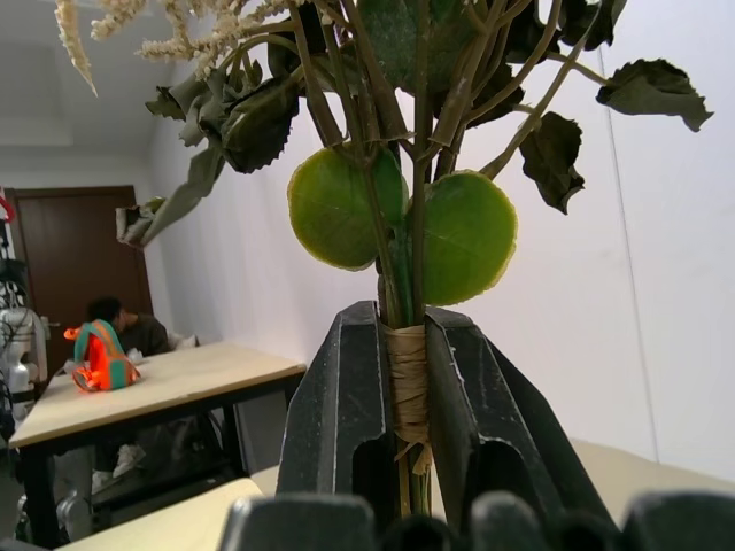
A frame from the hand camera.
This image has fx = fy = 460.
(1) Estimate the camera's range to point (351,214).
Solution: 95 mm
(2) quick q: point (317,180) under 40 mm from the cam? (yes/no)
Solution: No
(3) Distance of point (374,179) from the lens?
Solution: 93 mm
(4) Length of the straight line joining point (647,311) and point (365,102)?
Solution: 624 mm
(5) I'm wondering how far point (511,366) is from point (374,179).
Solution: 45 mm
